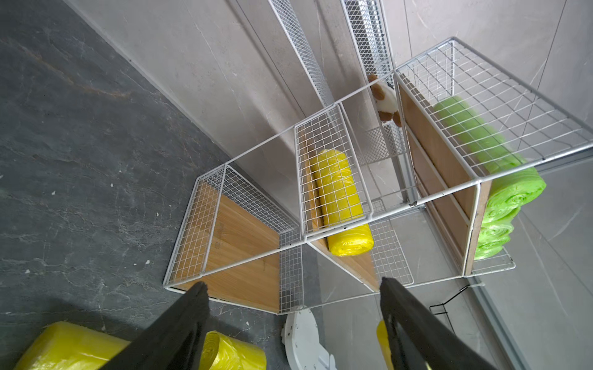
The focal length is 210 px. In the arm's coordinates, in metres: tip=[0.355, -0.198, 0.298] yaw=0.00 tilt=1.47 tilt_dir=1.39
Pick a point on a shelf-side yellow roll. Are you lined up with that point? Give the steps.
Shelf-side yellow roll: at (69, 347)
Where the gripper would land if lowered vertically: (45, 363)
Gap right in the image ≈ 0.008 m
Gap up in the image ≈ 0.011 m
Image right, in the arm's axes = (cos(yaw), sin(yaw)) = (cos(0.00), sin(0.00)) = (1.000, 0.000)
Image up, in the arm's axes = (-sin(yaw), cos(yaw)) = (0.000, 1.000)
Move = gap right × image right + gap up × image up = 0.008 × (1.000, 0.000) + 0.011 × (0.000, 1.000) = (0.008, 0.011) m
Goal = tip + move = (0.355, -0.198) + (0.008, 0.011) = (0.363, -0.187) m
Distance to move = √(0.008² + 0.011²) = 0.014 m
Lined up (within 0.02 m)? 0.014 < 0.02, so yes
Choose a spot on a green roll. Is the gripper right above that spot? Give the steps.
Green roll: at (517, 188)
Where the gripper would land if lowered vertically: (45, 363)
Gap right in the image ≈ 0.121 m
Gap up in the image ≈ 0.096 m
Image right, in the arm's axes = (cos(yaw), sin(yaw)) = (cos(0.00), sin(0.00)) = (1.000, 0.000)
Image up, in the arm's axes = (-sin(yaw), cos(yaw)) = (0.000, 1.000)
Move = gap right × image right + gap up × image up = 0.121 × (1.000, 0.000) + 0.096 × (0.000, 1.000) = (0.121, 0.096) m
Goal = tip + move = (0.355, -0.198) + (0.121, 0.096) = (0.476, -0.102) m
Distance to move = √(0.121² + 0.096²) = 0.154 m
Lined up (within 0.02 m)? 0.154 ≥ 0.02, so no
